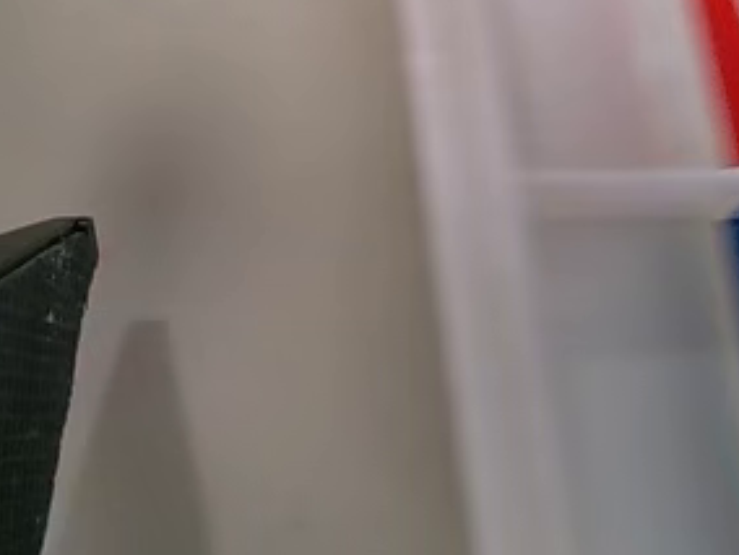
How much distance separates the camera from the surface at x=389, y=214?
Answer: The camera is 120 mm from the surface at x=389, y=214.
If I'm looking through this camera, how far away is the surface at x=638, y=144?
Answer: I'd say 127 mm.
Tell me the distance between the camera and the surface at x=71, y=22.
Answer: Depth: 120 mm.
